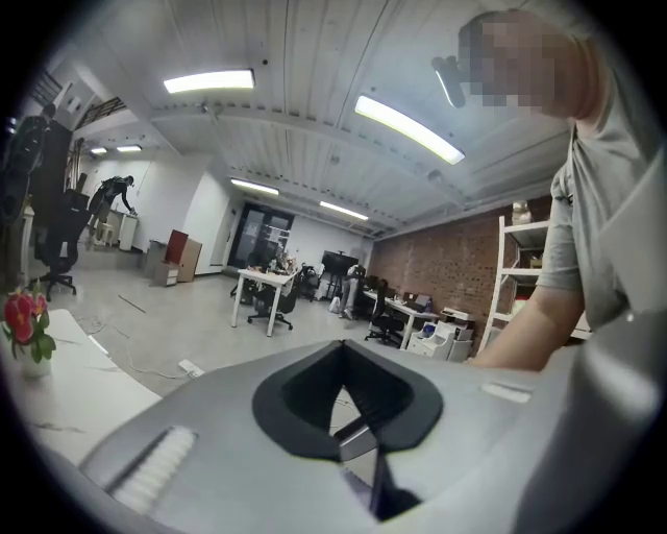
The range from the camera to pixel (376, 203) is 3.63 m.
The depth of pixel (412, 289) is 3.21 m.
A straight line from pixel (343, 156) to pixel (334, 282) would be 3.67 m long.
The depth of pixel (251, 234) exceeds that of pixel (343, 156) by 2.32 m.
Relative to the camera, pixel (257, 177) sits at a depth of 3.39 m.
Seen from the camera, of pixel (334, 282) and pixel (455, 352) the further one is pixel (334, 282).
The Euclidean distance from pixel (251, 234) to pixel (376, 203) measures 3.86 m.
